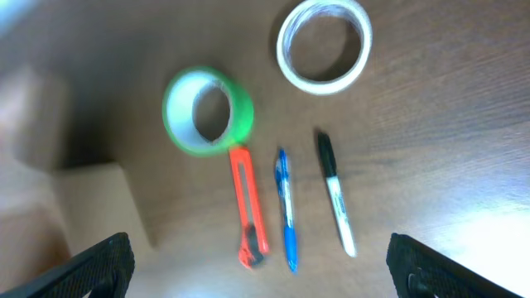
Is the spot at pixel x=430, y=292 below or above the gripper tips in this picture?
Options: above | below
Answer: below
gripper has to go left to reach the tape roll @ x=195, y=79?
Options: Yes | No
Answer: Yes
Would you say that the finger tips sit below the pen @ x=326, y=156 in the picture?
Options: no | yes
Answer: yes
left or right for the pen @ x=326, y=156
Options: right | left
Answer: right
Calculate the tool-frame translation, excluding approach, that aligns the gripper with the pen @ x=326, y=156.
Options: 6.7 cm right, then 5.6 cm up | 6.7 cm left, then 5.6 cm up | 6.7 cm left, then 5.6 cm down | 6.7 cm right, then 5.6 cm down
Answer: 6.7 cm right, then 5.6 cm down
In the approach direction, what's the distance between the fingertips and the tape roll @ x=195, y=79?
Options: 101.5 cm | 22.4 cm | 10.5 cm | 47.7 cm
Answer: 22.4 cm
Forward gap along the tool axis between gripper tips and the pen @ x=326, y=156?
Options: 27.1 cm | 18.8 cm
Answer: 18.8 cm
